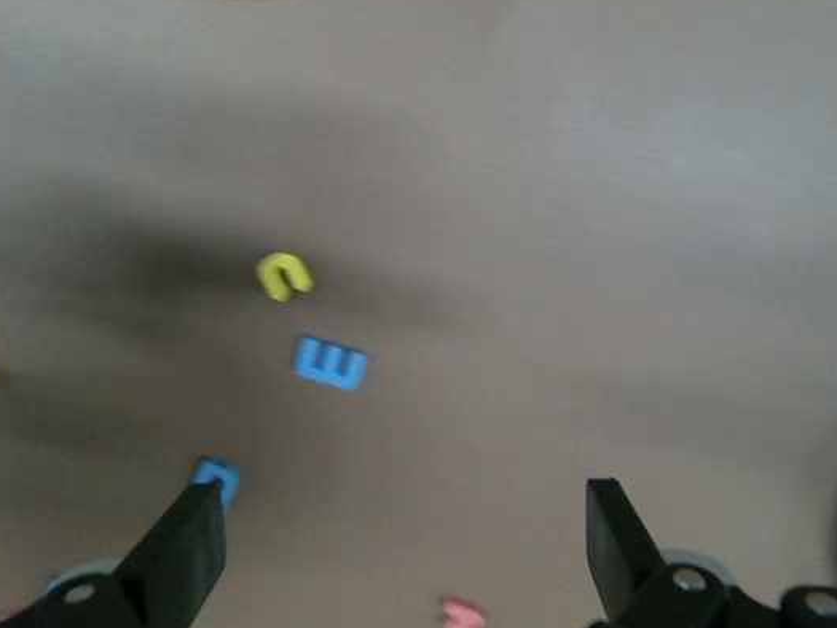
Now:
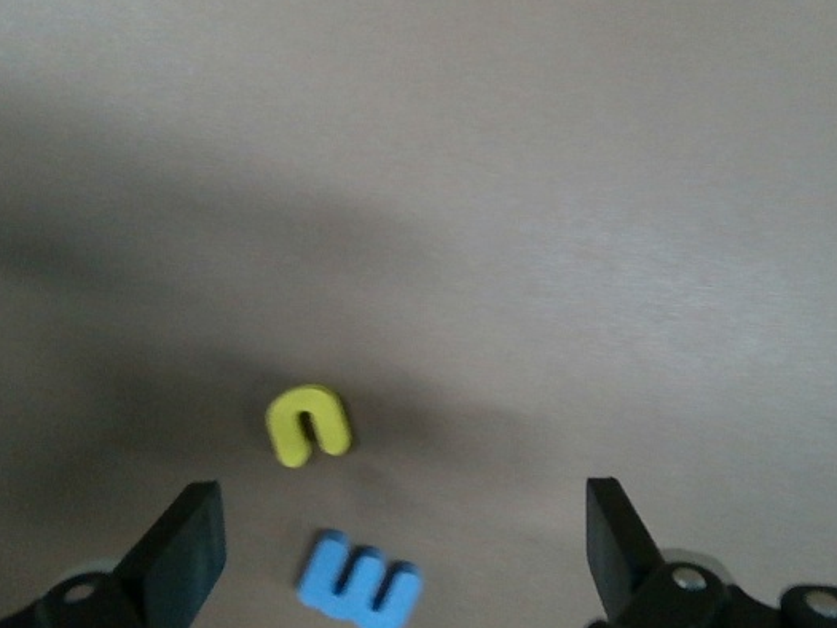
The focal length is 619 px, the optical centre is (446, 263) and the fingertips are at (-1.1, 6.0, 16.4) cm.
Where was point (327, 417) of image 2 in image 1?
[297, 271]
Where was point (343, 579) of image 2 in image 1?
[319, 360]
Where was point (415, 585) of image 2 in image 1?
[366, 361]
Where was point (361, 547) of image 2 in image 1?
[329, 342]
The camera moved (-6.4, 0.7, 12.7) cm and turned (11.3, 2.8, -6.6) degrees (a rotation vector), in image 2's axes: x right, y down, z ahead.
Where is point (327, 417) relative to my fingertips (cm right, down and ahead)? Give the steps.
In image 1: (297, 271)
Lens distortion: small
With the camera's turn undone = (297, 271) rotated by (-11.3, -2.8, 6.6) degrees = (254, 376)
Disparity in x = 254 - 327 = -73 px
Pixels from centre = 254 - 446 = -192 px
Depth = (focal length * move right - pixels from centre * move ahead) / disparity = (619 * (-6.4) - (-192) * 12.7) / (-73) = (-3961.6 - (-2438.4)) / (-73) = -1523.2 / (-73) = 20.9 cm
Right of the camera = (x - centre x) * depth / focal length = (327 - 446) * 20.9 / 619 = -4.0 cm
Down from the camera = (y - centre y) * depth / focal length = (417 - 263) * 20.9 / 619 = 5.2 cm
Offset = (right, down, depth) - fingertips = (-4.0, 5.2, 20.9) - (-1.1, 6.0, 16.4) = (-2.9, -0.8, 4.5) cm
Would closing now pinch that exact spot? no
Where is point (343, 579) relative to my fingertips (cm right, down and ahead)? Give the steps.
In image 1: (319, 360)
Lens distortion: small
With the camera's turn undone = (319, 360) rotated by (-11.3, -2.8, 6.6) degrees = (261, 474)
Disparity in y = 474 - 579 = -105 px
Pixels from centre = 474 - 263 = 211 px
Depth = (focal length * move down - pixels from centre * move ahead) / disparity = (619 * 0.7 - 211 * 12.7) / (-105) = (433.3 - 2679.7) / (-105) = -2246.4 / (-105) = 21.4 cm
Right of the camera = (x - centre x) * depth / focal length = (343 - 446) * 21.4 / 619 = -3.6 cm
Down from the camera = (y - centre y) * depth / focal length = (579 - 263) * 21.4 / 619 = 10.9 cm
Offset = (right, down, depth) - fingertips = (-3.6, 10.9, 21.4) - (-1.1, 6.0, 16.4) = (-2.5, 4.9, 5.0) cm
Would closing now pinch that exact spot? no
